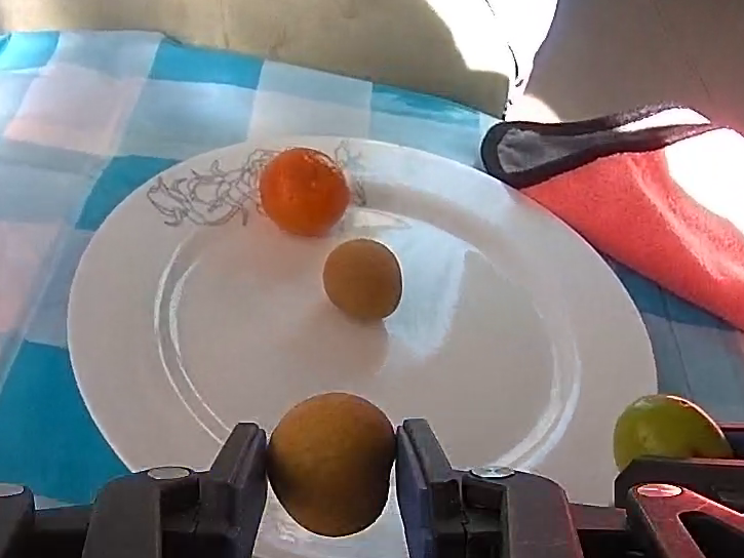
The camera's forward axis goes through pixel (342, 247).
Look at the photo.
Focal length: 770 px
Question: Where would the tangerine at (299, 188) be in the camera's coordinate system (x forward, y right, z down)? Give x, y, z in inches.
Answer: [11.3, -0.6, -1.0]

